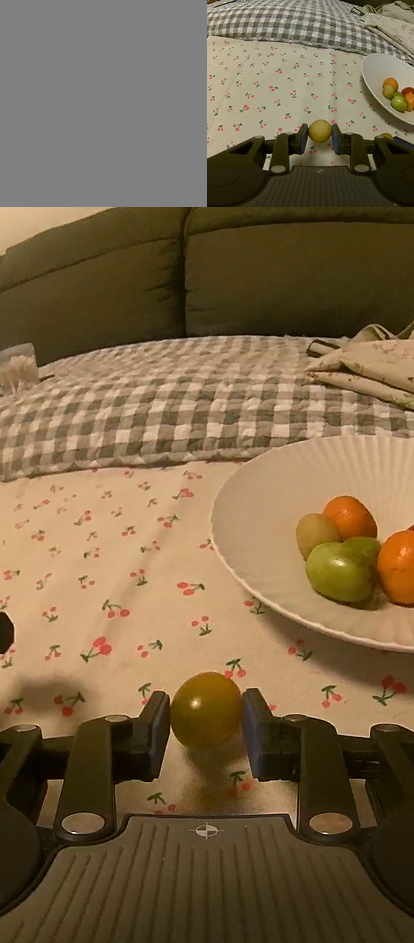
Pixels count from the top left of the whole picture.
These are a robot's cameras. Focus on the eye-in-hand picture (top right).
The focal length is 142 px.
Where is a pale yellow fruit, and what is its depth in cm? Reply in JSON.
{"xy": [319, 131], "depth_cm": 14.1}
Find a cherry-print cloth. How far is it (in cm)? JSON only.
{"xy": [245, 83], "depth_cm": 25.3}
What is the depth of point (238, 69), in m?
0.274
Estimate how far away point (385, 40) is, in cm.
39.9
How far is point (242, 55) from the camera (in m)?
0.307
